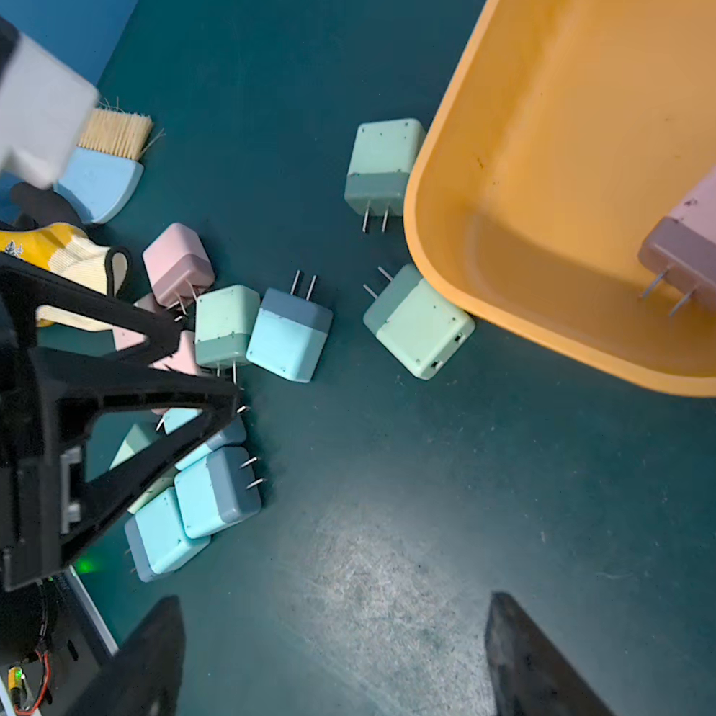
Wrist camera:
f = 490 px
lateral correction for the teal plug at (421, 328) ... Right
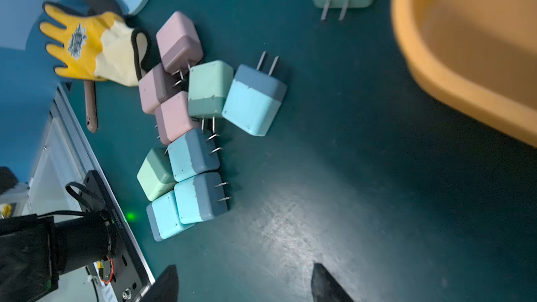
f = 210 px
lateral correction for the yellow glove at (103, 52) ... Left
